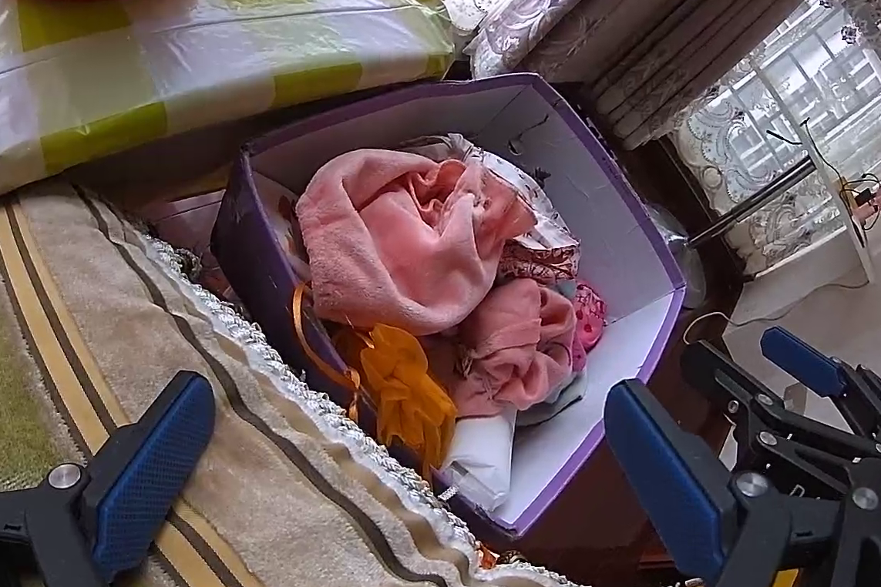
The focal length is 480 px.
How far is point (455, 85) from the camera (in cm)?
32.9
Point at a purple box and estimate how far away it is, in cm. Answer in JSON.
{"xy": [628, 266], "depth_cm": 41.0}
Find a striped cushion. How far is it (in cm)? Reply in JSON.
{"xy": [32, 380], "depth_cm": 7.7}
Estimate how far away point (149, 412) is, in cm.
7.9
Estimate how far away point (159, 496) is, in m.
0.07
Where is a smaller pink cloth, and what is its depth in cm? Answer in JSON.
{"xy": [516, 339], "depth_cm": 27.1}
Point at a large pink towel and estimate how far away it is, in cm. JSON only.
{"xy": [405, 234], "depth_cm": 22.6}
